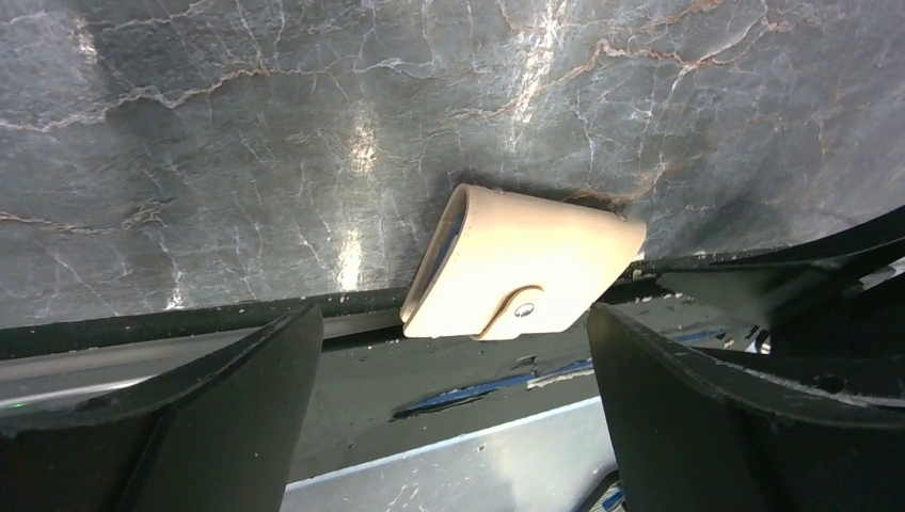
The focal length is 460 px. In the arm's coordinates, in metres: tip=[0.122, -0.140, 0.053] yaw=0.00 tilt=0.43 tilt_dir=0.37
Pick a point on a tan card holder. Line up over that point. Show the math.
Tan card holder: pixel (526, 256)
Going straight down, the gripper lands at: (404, 226)
Error right in the image: about 0.047 m
Error up in the image: about -0.016 m
Image right, in the arm's axes = (cos(yaw), sin(yaw)) = (cos(0.00), sin(0.00)) = (1.000, 0.000)
Image up, in the arm's axes = (-sin(yaw), cos(yaw)) = (0.000, 1.000)
Move = error right * image right + error up * image up = 0.047 * (1.000, 0.000) + (-0.016) * (0.000, 1.000) = (0.047, -0.016) m
New position = tip + move = (0.122, -0.140) + (0.047, -0.016) = (0.169, -0.156) m
Distance to move = sqrt(0.047^2 + (-0.016)^2) = 0.050 m
Lined up to begin with (within 0.02 m)? 0.050 >= 0.02, so no
